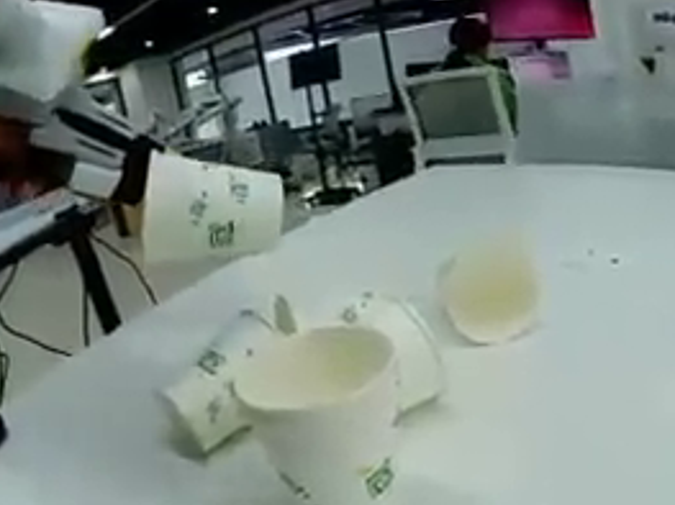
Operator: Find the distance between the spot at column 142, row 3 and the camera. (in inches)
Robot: Estimated at 189.8 inches.
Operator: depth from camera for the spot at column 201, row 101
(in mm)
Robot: Depth: 5743 millimeters.
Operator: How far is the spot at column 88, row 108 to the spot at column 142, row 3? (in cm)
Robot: Estimated: 542.0 centimeters.
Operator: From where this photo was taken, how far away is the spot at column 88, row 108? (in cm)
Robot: Approximately 34.0 centimeters.
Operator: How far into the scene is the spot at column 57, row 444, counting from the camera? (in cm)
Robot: It's roughly 38.7 centimeters from the lens.
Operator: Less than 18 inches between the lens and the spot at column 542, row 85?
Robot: no
